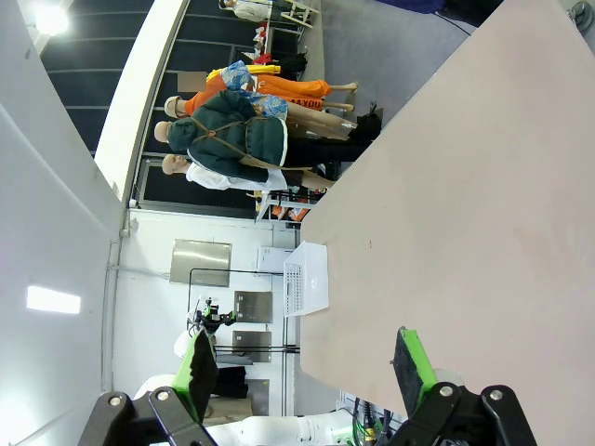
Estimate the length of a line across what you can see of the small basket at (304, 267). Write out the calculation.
Actual size ≈ 23.7 cm
Edges: (304, 242), (306, 313)
Size in the image = √((306 - 304)² + (313 - 242)²) = 71 px
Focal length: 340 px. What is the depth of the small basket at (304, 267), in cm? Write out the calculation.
Distance from the camera = focal length × actual size / size in the image = 340 × 23.7 / 71 = 113.5 cm
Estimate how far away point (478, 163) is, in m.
0.431
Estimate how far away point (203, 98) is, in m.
2.180
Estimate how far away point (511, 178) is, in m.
0.369
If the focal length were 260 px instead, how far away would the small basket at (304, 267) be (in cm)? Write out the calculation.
Distance from the camera = focal length × actual size / size in the image = 260 × 23.7 / 71 = 86.8 cm
